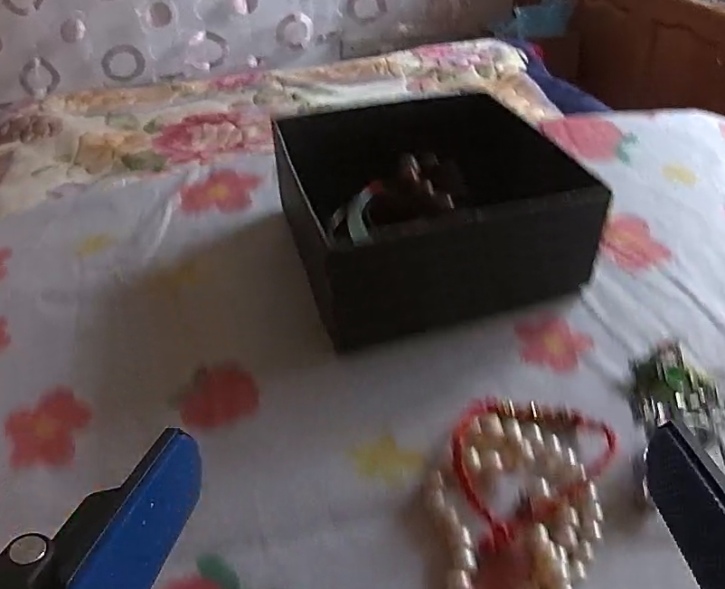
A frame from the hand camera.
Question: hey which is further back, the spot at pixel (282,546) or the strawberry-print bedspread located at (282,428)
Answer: the strawberry-print bedspread located at (282,428)

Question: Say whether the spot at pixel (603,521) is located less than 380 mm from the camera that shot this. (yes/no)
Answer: yes

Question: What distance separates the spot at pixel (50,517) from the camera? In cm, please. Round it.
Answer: roughly 18 cm

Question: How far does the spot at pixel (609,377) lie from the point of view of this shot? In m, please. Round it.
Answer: roughly 0.22 m

